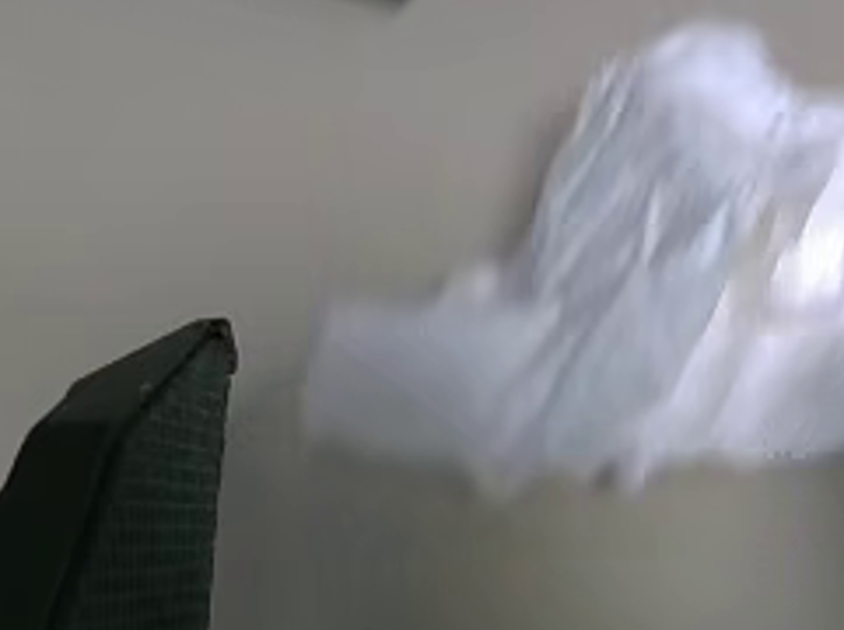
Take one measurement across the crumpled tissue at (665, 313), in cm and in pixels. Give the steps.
Actual size: about 5.7 cm
Opposite edges: (651, 42), (674, 468)
Size in pixels = sqrt((674 - 651)^2 + (468 - 42)^2) = 427 px
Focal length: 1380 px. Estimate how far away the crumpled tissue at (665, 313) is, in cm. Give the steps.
Depth = focal length * actual size / size in pixels = 1380 * 5.7 / 427 = 18.4 cm
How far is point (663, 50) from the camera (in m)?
0.187
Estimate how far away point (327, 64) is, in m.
0.222
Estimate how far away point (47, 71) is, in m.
0.222
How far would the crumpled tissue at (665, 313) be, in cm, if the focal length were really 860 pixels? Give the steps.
Depth = focal length * actual size / size in pixels = 860 * 5.7 / 427 = 11.5 cm
